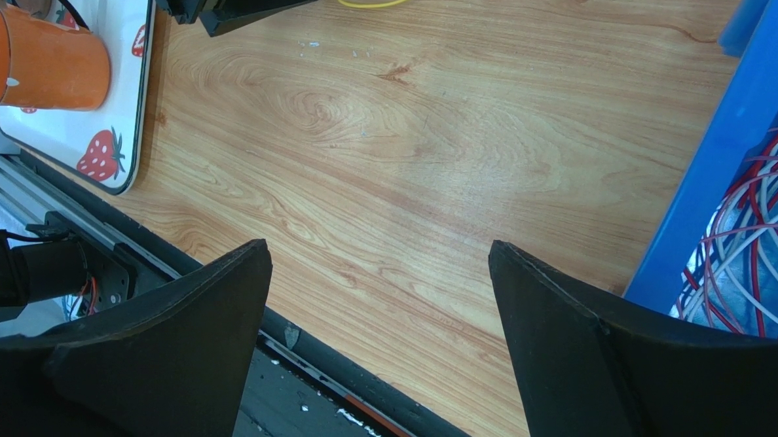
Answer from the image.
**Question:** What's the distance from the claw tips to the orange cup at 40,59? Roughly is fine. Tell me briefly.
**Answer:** About 0.42 m straight-line.

